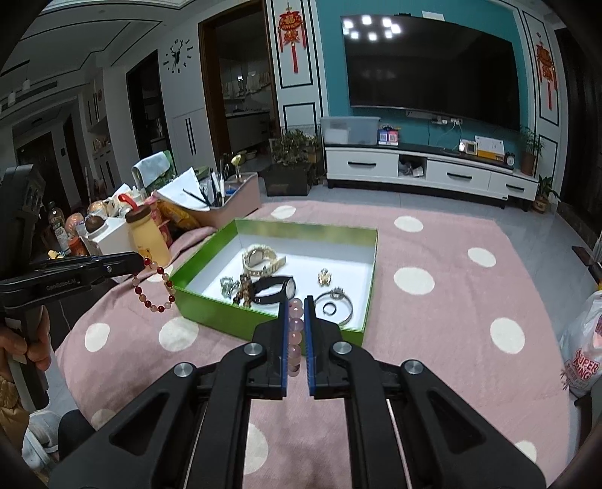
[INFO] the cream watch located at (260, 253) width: 8 cm
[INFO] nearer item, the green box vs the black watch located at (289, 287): the black watch
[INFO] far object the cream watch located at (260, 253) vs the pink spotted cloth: the cream watch
